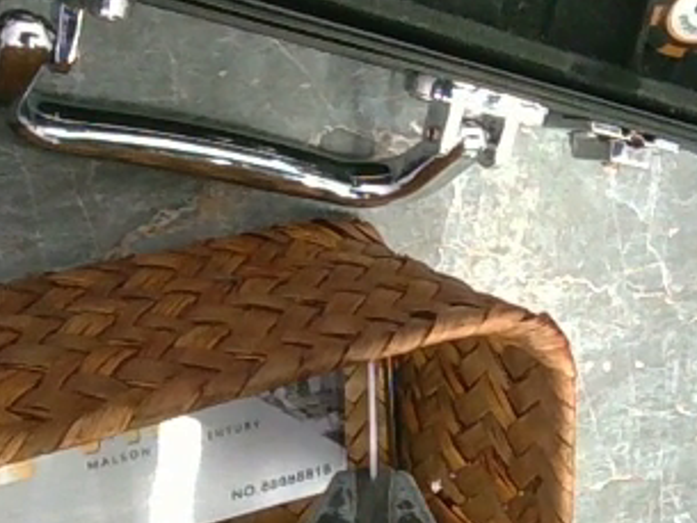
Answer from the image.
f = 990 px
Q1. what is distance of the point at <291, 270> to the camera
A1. approx. 20.8 cm

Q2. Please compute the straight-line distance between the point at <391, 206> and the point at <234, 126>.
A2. approx. 4.6 cm

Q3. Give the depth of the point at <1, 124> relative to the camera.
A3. approx. 20.6 cm

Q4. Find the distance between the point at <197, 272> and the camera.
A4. approx. 20.8 cm

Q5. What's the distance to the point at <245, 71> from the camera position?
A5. approx. 22.7 cm

